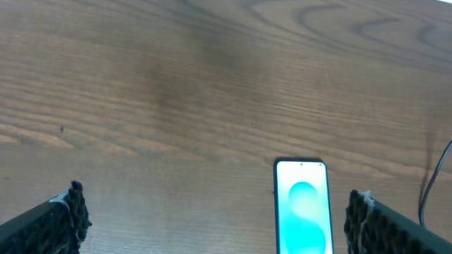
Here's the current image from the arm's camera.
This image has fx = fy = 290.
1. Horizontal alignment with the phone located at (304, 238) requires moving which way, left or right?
Pretty sure it's right.
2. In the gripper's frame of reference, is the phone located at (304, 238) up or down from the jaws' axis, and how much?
The phone located at (304, 238) is 0.237m down.
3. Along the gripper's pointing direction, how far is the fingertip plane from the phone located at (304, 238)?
I'd say 0.185m.
